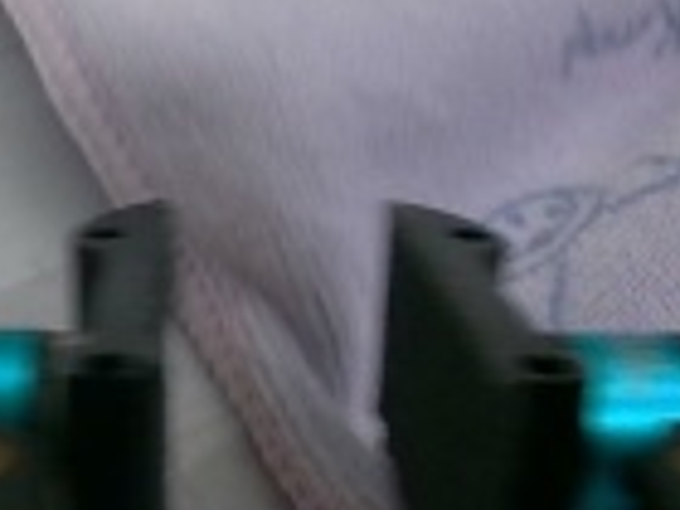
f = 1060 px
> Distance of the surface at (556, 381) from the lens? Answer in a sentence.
In camera coordinates, the surface at (556, 381) has a depth of 3.0 inches.
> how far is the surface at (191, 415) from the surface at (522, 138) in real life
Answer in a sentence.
Taking depth into account, the surface at (522, 138) and the surface at (191, 415) are 2.2 inches apart.
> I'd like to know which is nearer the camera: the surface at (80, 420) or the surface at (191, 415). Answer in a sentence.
When the surface at (80, 420) and the surface at (191, 415) are compared by distance to the camera, the closer is the surface at (80, 420).
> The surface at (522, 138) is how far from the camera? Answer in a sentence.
In this image, the depth of the surface at (522, 138) is roughly 5.2 inches.
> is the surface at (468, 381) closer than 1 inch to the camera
No.
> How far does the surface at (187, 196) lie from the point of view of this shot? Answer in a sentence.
The image puts the surface at (187, 196) at a depth of 4.2 inches.
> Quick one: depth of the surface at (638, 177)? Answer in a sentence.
Looking through the camera, the surface at (638, 177) is about 5.1 inches away.
